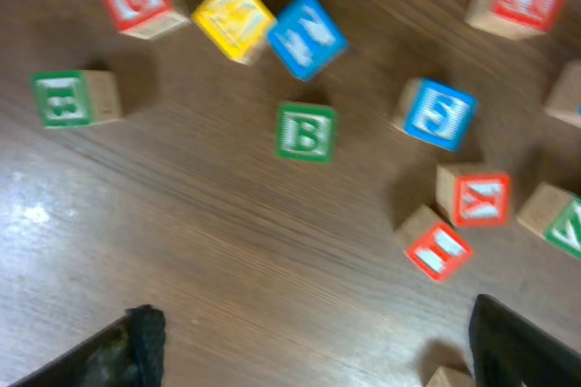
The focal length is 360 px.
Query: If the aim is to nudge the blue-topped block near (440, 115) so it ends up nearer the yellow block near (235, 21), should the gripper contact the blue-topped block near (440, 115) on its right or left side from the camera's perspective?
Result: Right
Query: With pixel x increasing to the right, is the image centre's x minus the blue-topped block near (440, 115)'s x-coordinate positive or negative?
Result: Negative
